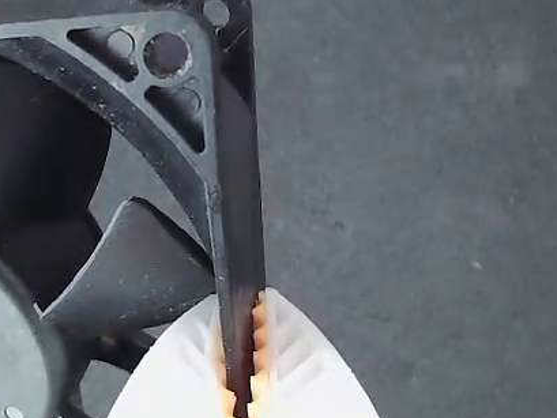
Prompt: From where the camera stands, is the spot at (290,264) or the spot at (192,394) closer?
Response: spot at (192,394)

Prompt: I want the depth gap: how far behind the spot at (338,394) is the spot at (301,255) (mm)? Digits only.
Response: 157

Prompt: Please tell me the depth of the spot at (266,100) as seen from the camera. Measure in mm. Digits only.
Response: 279

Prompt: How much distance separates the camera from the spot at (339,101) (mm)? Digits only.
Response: 272

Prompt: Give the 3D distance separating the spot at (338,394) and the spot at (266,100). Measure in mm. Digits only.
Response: 171

